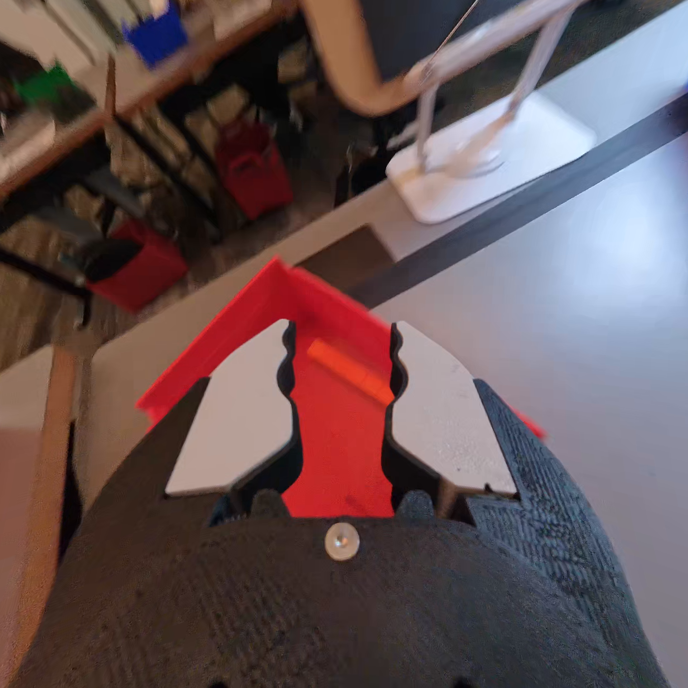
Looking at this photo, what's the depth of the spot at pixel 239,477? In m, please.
0.06 meters
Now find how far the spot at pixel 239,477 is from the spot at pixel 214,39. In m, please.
1.53 meters
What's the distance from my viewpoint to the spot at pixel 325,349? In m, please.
0.34 meters
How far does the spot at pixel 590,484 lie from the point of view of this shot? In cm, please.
24 centimeters
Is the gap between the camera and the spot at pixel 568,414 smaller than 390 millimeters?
yes
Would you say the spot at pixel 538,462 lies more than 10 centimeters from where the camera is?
no
